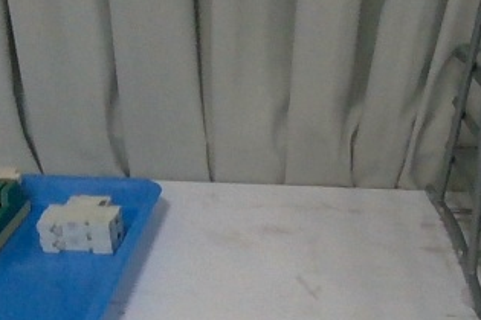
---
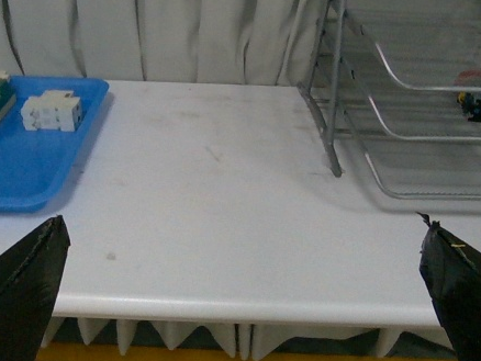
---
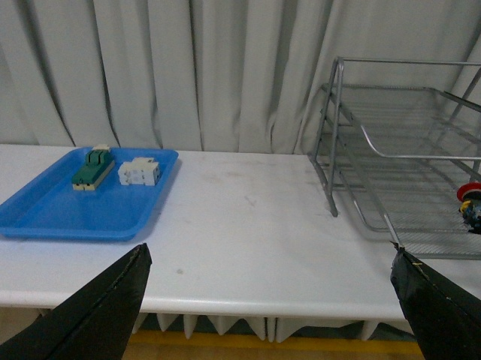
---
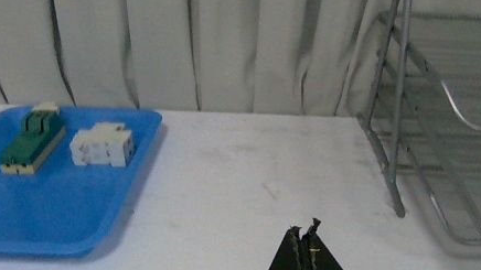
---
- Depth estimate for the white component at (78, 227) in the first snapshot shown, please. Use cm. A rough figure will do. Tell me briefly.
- Roughly 62 cm.
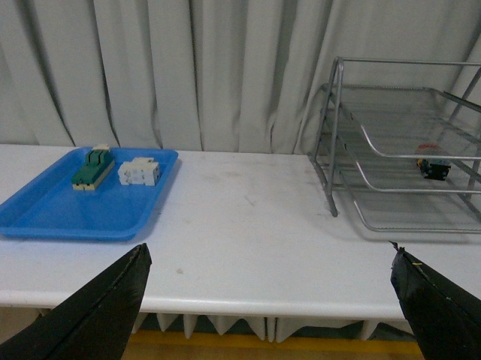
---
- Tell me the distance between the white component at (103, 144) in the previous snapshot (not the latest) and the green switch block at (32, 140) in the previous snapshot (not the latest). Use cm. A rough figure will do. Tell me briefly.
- It's about 10 cm.
